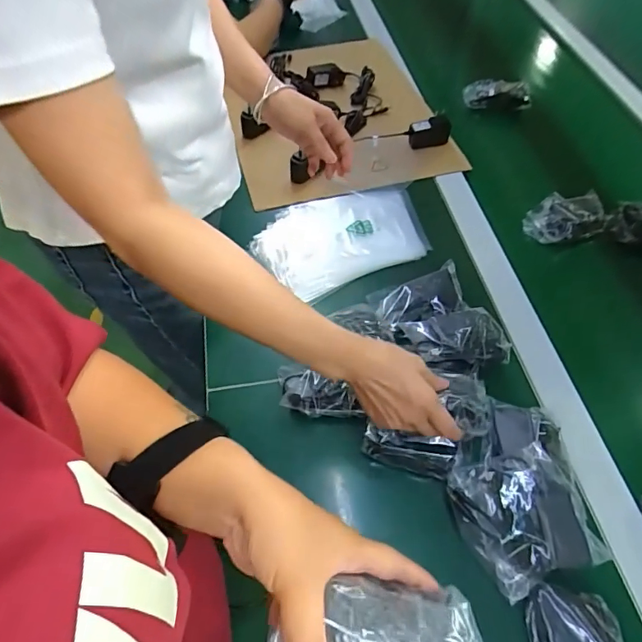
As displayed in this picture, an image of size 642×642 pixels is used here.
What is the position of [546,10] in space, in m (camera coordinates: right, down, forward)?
(0.686, -0.946, 1.412)

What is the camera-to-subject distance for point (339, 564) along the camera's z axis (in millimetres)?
266

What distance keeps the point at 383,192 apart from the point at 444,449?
1.461ft

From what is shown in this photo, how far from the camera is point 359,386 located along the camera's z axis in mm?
432

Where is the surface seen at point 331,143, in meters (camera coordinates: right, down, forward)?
(0.014, -0.241, 0.628)

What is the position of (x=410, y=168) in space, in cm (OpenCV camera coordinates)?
(15.7, -26.8, 81.6)

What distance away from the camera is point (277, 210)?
0.745 meters

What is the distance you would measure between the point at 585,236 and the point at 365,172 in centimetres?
36.7

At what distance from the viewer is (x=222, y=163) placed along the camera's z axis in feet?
1.868

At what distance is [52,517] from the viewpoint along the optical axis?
0.172 metres

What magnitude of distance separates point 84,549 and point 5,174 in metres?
0.459

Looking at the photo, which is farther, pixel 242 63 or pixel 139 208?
pixel 242 63

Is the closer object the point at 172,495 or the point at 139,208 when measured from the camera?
the point at 172,495

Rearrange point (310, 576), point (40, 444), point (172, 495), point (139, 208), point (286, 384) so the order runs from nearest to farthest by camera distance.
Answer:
1. point (40, 444)
2. point (310, 576)
3. point (172, 495)
4. point (139, 208)
5. point (286, 384)

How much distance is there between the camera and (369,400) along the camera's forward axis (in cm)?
44.1

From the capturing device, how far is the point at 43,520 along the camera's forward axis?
0.555 feet

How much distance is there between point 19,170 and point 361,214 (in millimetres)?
459

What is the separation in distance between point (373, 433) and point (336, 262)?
0.271 metres

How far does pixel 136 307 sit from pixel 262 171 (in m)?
0.369

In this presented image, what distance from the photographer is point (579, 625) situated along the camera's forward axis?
40.7 cm

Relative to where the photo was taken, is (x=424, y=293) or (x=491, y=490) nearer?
(x=491, y=490)

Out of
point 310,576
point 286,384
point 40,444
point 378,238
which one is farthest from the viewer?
point 378,238

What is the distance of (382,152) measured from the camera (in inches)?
32.18
